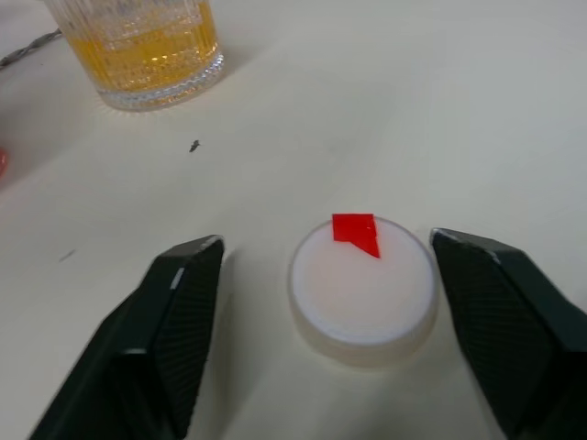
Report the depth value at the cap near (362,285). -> about 9.1 centimetres
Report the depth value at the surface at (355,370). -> about 8.4 centimetres
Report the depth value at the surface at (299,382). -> about 8.3 centimetres
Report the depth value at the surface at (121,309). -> about 6.6 centimetres
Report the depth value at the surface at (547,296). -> about 6.3 centimetres
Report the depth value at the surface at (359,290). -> about 9.0 centimetres
